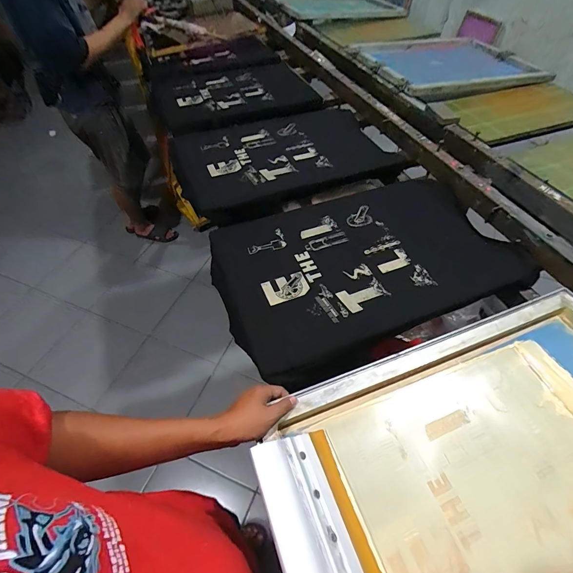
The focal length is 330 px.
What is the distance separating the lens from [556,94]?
1210 mm

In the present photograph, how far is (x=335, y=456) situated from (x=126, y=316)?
1.821 meters

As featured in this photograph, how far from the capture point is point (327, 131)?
1188 mm

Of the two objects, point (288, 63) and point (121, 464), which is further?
point (288, 63)

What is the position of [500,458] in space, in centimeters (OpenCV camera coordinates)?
(31.7, 25.7, 48.3)

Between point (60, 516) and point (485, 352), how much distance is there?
25.16 inches

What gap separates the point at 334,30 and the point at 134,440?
2.119m

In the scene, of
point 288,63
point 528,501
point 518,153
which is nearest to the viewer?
point 528,501

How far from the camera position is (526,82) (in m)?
1.258

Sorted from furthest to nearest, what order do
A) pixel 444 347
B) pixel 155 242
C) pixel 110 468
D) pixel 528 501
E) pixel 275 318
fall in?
pixel 155 242, pixel 275 318, pixel 444 347, pixel 528 501, pixel 110 468

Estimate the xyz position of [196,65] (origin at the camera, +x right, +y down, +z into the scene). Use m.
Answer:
(-0.378, -0.920, 1.365)

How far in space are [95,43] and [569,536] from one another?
1844 millimetres

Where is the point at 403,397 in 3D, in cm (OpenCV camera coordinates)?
(19.5, 18.7, 54.2)

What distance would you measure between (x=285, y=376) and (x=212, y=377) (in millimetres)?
1033

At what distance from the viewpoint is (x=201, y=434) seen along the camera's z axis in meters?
0.436

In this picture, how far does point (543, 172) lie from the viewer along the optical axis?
3.104 ft

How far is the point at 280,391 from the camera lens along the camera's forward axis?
53.2 centimetres

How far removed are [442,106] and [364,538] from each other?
1.250 meters

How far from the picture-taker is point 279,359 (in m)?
0.596

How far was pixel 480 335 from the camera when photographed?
581 millimetres

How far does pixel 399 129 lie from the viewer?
1006 millimetres

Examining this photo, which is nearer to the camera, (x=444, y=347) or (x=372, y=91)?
(x=444, y=347)

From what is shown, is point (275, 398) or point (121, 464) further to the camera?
point (275, 398)
